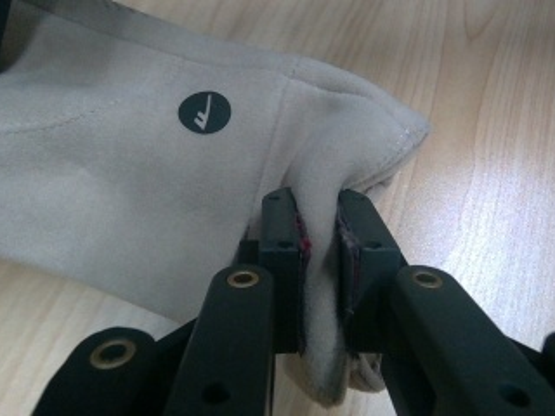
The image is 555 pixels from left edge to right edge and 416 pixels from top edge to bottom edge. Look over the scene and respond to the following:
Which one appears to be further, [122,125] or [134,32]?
[134,32]

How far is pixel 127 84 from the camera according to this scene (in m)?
0.148

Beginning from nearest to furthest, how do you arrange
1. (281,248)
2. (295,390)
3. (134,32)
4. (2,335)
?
(281,248)
(295,390)
(2,335)
(134,32)

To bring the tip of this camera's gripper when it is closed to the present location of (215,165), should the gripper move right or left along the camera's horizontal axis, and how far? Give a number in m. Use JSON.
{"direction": "left", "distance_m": 0.031}

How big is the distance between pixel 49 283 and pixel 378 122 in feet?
0.468

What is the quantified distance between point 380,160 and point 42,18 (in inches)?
6.13

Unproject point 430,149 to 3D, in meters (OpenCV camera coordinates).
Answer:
(0.064, -0.024, 0.157)

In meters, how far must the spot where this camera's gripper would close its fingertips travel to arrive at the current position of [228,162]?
0.040

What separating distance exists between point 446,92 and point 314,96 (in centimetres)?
6.4

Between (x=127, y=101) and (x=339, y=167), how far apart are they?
8.5 cm

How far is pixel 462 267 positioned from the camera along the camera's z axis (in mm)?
138

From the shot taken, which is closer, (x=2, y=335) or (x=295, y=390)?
(x=295, y=390)

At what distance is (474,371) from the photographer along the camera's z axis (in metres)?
0.049

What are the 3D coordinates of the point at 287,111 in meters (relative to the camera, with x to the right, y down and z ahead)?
(0.004, -0.036, 0.143)

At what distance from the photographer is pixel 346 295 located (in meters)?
0.083

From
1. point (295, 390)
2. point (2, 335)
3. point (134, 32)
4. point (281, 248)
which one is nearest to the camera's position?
point (281, 248)

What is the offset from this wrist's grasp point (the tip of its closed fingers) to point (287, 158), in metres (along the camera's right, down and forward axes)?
(-0.006, -0.025, 0.016)

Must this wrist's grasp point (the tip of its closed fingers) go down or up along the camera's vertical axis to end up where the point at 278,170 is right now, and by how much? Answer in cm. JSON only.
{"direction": "up", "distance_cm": 2.0}

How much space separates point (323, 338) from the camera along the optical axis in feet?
0.282

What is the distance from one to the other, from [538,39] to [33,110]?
0.214 meters

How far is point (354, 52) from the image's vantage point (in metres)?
0.179

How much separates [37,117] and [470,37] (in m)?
0.187

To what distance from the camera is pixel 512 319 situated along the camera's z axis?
13.0cm

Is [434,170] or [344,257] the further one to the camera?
[434,170]

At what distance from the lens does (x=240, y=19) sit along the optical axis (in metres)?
0.193

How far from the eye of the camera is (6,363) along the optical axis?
0.458 feet

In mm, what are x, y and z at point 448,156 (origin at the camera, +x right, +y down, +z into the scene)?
(71, -21, 155)
